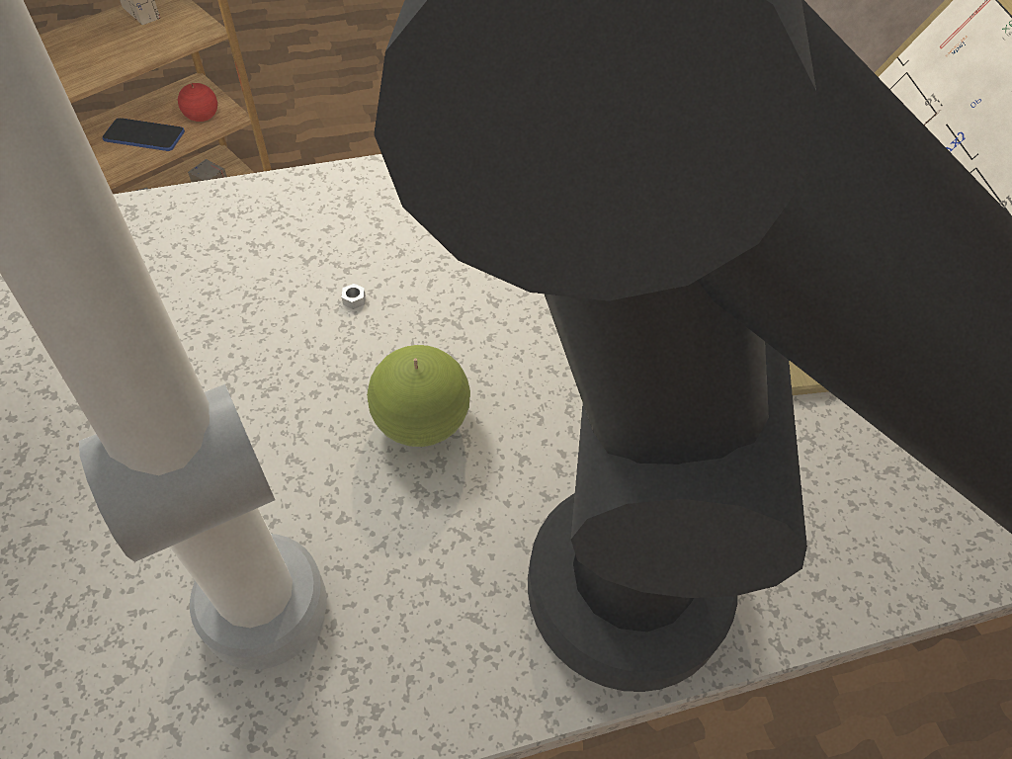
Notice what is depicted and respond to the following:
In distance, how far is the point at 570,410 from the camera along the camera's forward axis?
0.663m

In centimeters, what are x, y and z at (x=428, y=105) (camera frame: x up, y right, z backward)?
(6.7, -1.9, -19.6)

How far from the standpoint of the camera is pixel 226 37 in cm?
159.7

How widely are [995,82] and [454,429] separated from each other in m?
0.560

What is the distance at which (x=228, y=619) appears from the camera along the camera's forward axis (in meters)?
0.508

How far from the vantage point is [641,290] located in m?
0.239

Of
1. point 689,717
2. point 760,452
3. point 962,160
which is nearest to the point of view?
point 760,452

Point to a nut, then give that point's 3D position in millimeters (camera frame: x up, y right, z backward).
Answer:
(352, 292), at (79, -139, -725)

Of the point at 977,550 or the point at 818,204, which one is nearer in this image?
the point at 818,204

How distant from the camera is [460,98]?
0.633 feet

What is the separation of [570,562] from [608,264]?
354 mm

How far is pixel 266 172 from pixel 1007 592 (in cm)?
74.9

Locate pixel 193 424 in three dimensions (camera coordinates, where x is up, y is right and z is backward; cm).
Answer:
(-2.0, -14.3, -36.7)

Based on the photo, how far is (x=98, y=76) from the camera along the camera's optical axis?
1500 mm

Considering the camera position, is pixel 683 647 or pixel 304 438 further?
pixel 304 438

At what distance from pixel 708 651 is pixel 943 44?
2.004 feet

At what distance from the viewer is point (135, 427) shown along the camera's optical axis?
34.8 cm

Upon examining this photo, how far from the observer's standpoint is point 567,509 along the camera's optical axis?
57.2 cm
